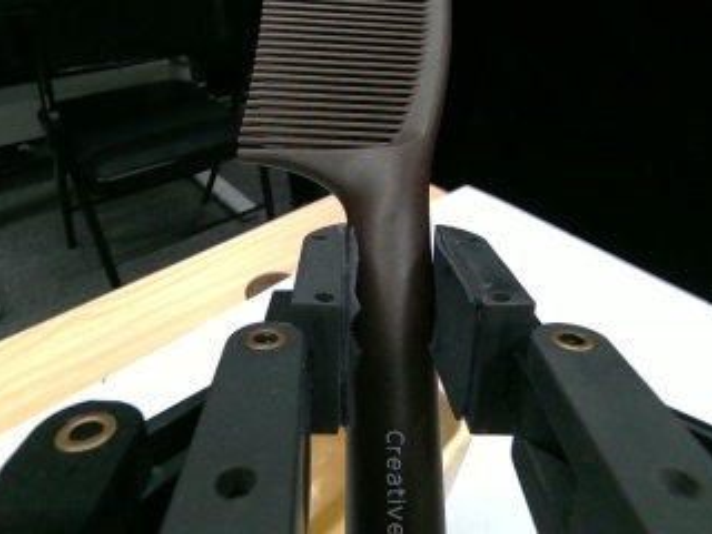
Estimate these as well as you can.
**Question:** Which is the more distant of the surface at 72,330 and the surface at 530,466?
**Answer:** The surface at 72,330

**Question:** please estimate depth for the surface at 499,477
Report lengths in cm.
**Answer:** About 27.1 cm

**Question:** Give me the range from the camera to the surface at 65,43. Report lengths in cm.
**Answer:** About 78.3 cm

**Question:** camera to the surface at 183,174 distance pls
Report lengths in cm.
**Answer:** About 102.7 cm

